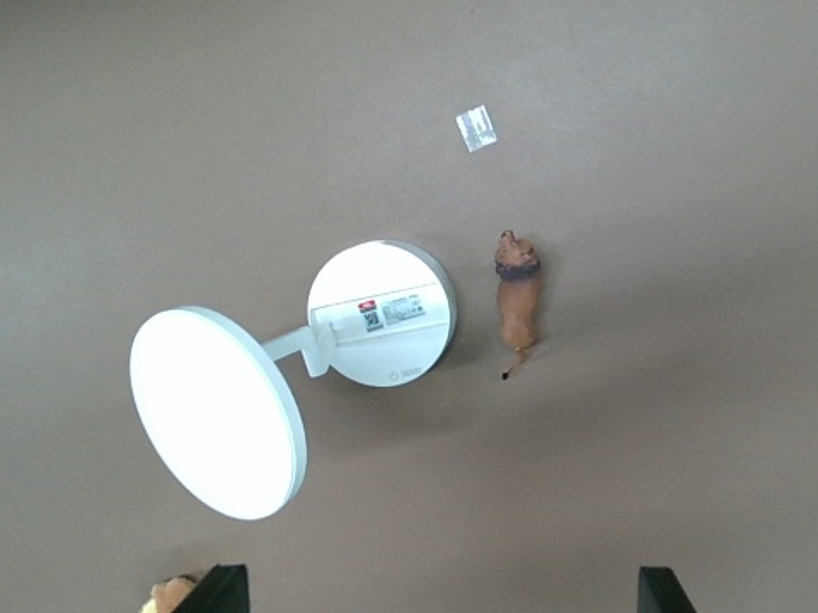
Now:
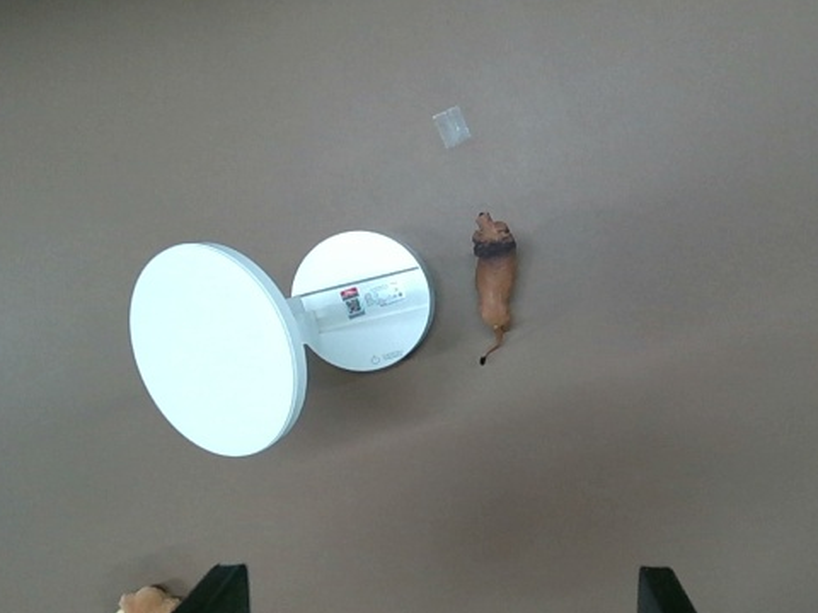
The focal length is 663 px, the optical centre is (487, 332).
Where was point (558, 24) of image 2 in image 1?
[595, 14]
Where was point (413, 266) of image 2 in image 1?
[432, 281]
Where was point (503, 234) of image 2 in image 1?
[526, 256]
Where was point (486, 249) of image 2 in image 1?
[508, 272]
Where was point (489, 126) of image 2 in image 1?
[517, 128]
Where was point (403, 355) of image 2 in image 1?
[421, 372]
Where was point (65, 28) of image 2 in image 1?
[69, 17]
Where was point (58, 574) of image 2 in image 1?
[93, 561]
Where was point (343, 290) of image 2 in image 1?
[361, 302]
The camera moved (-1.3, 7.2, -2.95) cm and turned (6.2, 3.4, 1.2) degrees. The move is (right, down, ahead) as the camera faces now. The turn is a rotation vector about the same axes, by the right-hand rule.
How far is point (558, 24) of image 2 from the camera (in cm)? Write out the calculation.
Same point in image 1: (595, 14)
Lens distortion: small
Without the rotation = (595, 14) rotated by (-6.2, -3.4, -1.2) degrees = (545, 99)
Disparity in y = 99 - 24 = 75 px
Pixels from centre = 99 - 332 = -233 px
Depth = (focal length · move down - pixels from centre · move ahead) / disparity = (663 · 7.2 - (-233) · (-2.95)) / 75 = (4773.6 - 687.35) / 75 = 4086.25 / 75 = 54.5 cm
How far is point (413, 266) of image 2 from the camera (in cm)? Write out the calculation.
Same point in image 1: (432, 281)
Lens distortion: small
Without the rotation = (432, 281) rotated by (-6.2, -3.4, -1.2) degrees = (392, 354)
Disparity in y = 354 - 266 = 88 px
Pixels from centre = 354 - 332 = 22 px
Depth = (focal length · move down - pixels from centre · move ahead) / disparity = (663 · 7.2 - 22 · (-2.95)) / 88 = (4773.6 - (-64.9)) / 88 = 4838.5 / 88 = 55.0 cm
